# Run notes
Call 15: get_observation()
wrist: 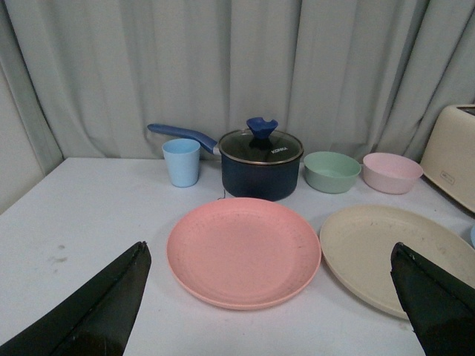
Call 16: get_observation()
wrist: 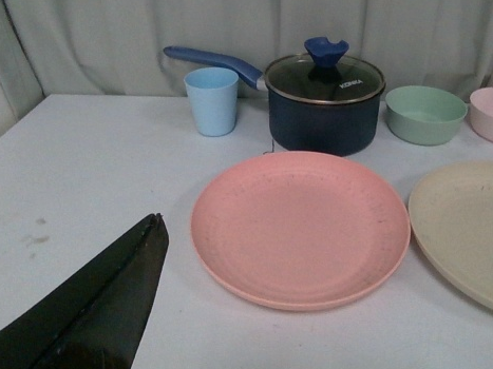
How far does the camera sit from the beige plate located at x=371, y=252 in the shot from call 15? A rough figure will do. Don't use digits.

Forty-six centimetres

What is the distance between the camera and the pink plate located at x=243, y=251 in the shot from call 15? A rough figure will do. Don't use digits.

Forty-six centimetres

